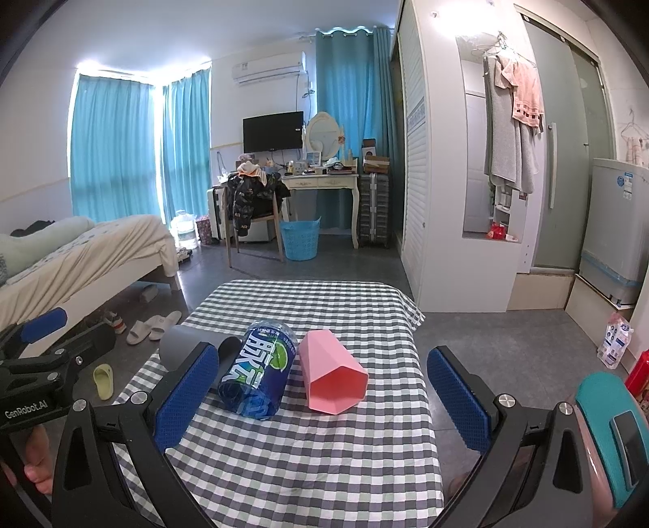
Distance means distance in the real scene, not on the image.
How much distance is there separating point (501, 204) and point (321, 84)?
2.304 metres

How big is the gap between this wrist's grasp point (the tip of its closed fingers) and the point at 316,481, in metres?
0.156

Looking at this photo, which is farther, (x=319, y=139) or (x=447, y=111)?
(x=319, y=139)

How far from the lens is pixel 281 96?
7.605ft

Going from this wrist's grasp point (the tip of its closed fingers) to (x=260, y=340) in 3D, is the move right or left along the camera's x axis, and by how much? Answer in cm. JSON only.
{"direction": "left", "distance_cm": 7.3}

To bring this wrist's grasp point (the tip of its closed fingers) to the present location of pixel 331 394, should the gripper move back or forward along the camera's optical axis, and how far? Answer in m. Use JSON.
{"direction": "forward", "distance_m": 0.125}

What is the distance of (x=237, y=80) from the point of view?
2.222 m

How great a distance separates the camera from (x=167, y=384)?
69mm

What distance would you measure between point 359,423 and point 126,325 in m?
1.636

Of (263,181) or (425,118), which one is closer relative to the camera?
(425,118)

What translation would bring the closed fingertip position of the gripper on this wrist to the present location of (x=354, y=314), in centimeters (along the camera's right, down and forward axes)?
(5.1, 3.5, 30.2)

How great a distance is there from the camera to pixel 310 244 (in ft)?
6.931

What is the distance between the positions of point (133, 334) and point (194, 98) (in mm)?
3225

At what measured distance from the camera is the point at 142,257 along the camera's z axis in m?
1.278

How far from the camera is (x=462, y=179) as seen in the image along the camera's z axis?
3.309ft

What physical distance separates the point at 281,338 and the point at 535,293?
1642mm

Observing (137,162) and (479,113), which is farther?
(137,162)

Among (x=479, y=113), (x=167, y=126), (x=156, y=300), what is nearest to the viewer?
(x=479, y=113)

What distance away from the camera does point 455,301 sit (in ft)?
4.156

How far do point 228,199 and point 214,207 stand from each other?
93.1 cm

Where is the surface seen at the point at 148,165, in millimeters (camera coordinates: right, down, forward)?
(-2501, -1529, 2664)

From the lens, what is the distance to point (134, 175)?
8.048 ft

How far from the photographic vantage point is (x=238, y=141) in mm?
2614

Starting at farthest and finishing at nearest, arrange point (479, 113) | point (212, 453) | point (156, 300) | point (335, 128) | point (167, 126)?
point (167, 126)
point (335, 128)
point (156, 300)
point (479, 113)
point (212, 453)

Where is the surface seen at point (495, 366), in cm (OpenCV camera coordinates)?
(76.1, 41.4, 86.6)

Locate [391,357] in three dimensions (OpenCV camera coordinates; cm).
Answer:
(9.3, 11.6, 32.5)

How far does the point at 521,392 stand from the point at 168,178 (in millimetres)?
4340
